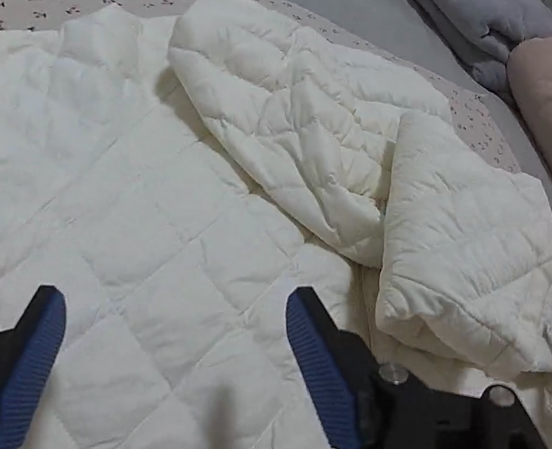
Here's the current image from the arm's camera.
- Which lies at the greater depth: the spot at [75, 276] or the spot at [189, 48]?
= spot at [189, 48]
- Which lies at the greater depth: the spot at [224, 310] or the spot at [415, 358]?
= spot at [415, 358]
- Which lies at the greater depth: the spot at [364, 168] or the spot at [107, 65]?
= spot at [364, 168]
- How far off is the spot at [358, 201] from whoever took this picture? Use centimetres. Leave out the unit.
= 21.8
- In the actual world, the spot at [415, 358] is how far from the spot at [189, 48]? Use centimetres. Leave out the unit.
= 21.9
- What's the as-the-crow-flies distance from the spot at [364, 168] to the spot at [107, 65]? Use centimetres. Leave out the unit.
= 16.8
